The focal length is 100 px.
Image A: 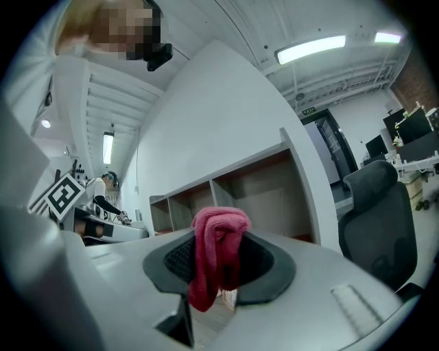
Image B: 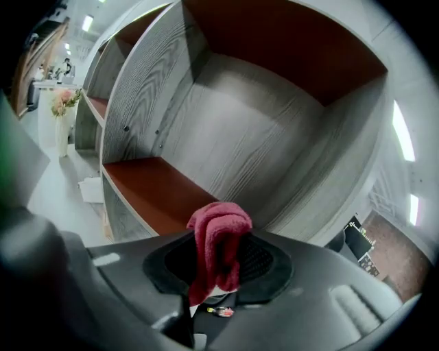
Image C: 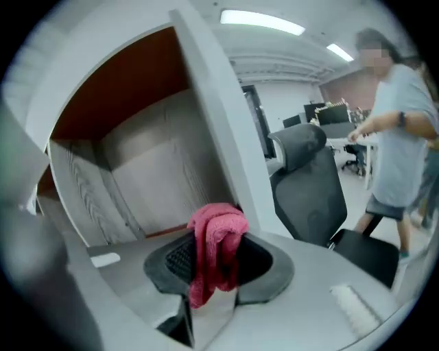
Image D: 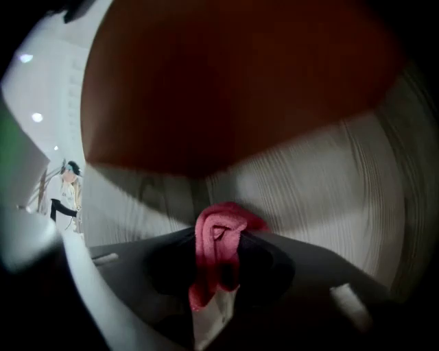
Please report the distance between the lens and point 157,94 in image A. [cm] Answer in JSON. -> {"result_cm": 112.8}
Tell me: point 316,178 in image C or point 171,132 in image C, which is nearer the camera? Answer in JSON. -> {"result": "point 171,132 in image C"}
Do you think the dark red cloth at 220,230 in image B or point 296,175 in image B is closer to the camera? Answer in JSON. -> {"result": "dark red cloth at 220,230 in image B"}
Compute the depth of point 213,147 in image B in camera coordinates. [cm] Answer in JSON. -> {"result_cm": 19.1}
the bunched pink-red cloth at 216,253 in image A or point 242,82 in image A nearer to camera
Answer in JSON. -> {"result": "bunched pink-red cloth at 216,253 in image A"}
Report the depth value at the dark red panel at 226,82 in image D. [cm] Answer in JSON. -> {"result_cm": 3.5}
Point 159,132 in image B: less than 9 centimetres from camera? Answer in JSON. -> {"result": false}
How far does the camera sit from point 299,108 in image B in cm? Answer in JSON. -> {"result_cm": 13.2}
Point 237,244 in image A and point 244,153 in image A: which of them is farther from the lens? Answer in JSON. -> {"result": "point 244,153 in image A"}
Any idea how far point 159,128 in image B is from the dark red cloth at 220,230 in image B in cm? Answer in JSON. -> {"result_cm": 21.2}
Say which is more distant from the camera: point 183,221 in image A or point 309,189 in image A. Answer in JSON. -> {"result": "point 183,221 in image A"}
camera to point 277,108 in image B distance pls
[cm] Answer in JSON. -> {"result_cm": 14.4}
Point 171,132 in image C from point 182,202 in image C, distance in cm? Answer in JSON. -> {"result_cm": 15.0}
